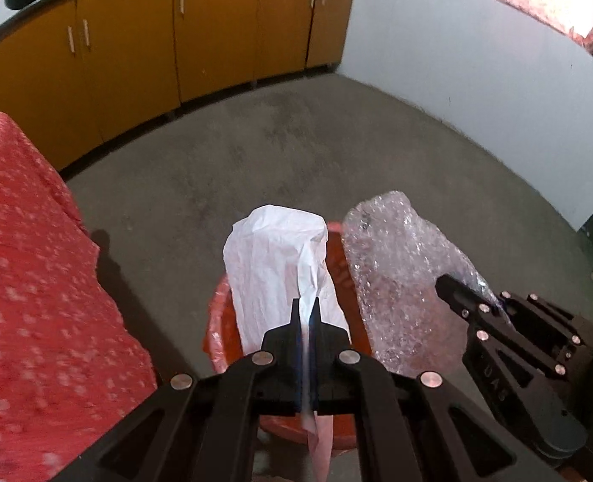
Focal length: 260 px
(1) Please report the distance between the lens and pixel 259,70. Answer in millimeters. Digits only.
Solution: 1140
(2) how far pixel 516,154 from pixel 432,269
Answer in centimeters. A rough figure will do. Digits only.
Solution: 153
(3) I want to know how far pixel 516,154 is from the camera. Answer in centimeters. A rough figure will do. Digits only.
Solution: 103
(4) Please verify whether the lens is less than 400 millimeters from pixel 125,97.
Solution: No.
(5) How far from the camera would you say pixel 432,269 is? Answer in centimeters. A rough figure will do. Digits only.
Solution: 17
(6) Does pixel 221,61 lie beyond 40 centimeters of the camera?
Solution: Yes.
